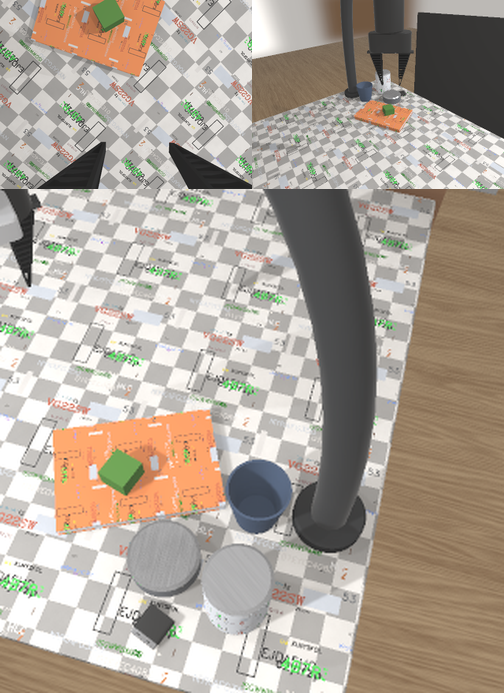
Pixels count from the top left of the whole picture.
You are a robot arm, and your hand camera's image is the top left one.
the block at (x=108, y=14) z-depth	28.1 cm
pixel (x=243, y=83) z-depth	34.2 cm
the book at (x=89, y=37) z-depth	31.1 cm
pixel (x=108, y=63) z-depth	31.8 cm
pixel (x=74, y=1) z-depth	30.3 cm
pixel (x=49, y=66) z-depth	32.8 cm
